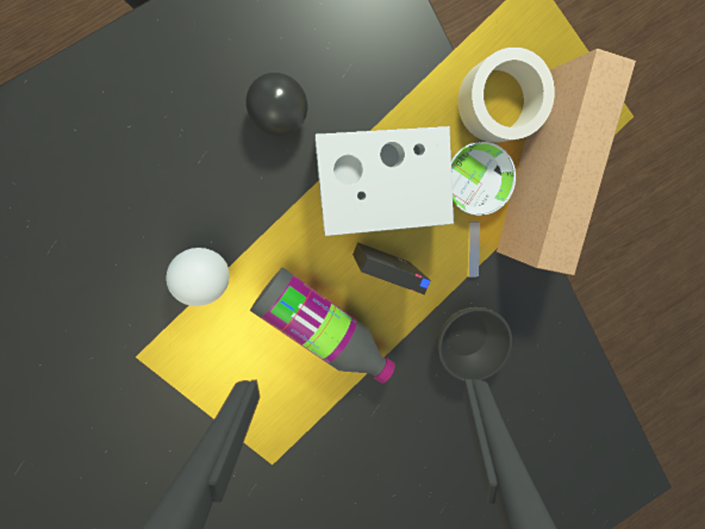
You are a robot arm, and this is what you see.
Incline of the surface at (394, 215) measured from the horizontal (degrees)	0°
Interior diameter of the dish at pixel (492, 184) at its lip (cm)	9 centimetres
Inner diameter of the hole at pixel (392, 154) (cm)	3 centimetres
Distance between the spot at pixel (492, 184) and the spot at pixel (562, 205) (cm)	11 centimetres
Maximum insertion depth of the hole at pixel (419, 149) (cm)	2 centimetres
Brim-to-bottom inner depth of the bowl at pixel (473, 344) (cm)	3 centimetres
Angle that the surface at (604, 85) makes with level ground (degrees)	0°
